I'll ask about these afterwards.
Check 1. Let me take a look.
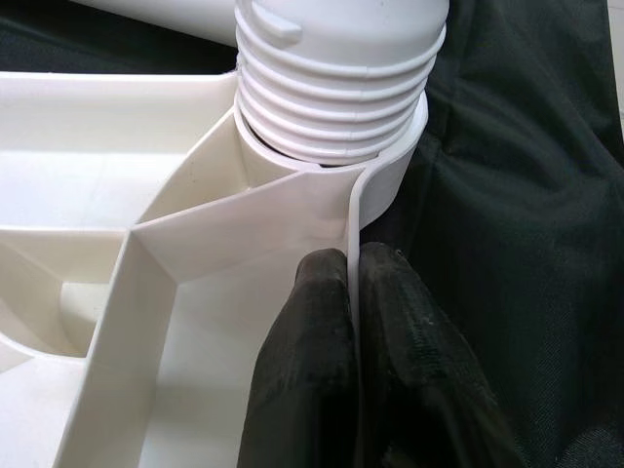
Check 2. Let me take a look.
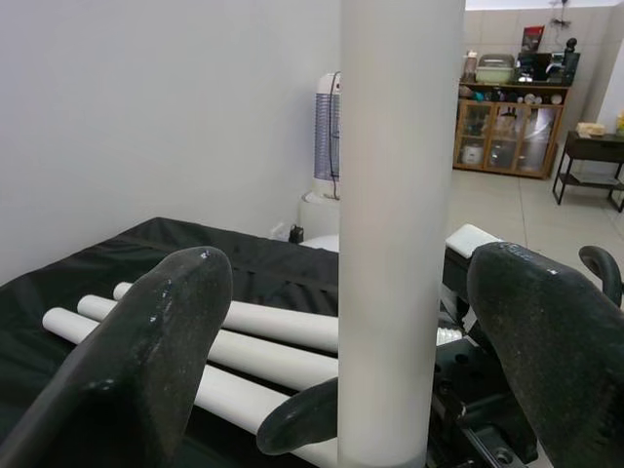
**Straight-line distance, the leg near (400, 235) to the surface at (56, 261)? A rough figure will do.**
It's about 62 cm.

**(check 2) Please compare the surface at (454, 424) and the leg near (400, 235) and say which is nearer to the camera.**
It looks like the leg near (400, 235) is nearer.

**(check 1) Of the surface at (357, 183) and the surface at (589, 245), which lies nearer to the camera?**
The surface at (357, 183) is the nearer one.

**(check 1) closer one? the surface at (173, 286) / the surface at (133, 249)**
The surface at (133, 249) is in front.

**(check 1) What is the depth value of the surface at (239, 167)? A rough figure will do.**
14 cm, roughly.

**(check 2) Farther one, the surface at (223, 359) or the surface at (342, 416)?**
My answer is the surface at (223, 359).

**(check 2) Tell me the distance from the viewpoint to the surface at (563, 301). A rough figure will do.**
Approximately 7 cm.

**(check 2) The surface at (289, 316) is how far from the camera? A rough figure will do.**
The camera is 38 cm from the surface at (289, 316).

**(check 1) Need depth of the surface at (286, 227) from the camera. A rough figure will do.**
13 cm, roughly.

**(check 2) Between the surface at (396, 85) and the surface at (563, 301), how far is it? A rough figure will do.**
They're about 6 cm apart.

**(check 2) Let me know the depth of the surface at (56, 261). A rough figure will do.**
58 cm from the camera.

